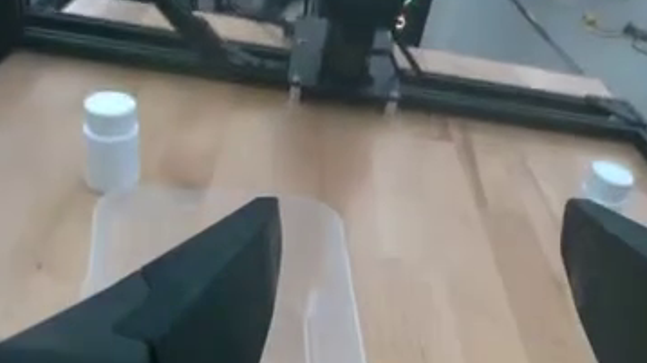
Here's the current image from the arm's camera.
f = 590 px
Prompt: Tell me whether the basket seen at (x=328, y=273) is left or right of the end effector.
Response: left

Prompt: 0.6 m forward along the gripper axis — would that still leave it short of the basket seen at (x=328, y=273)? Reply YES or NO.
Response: NO

